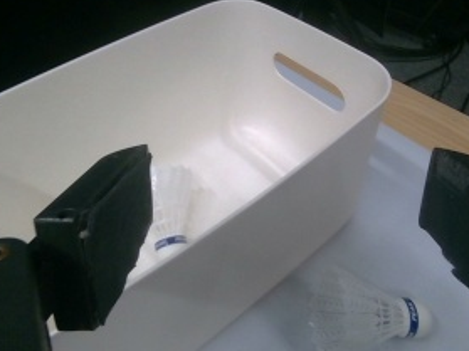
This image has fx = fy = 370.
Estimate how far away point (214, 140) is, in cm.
39.3
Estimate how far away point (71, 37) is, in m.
1.045
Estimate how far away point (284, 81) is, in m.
0.326
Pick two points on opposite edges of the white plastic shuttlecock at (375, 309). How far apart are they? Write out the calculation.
True span: about 8.0 cm
Edges: (310, 309), (426, 309)
Apparent span = 426 - 310 = 116 px
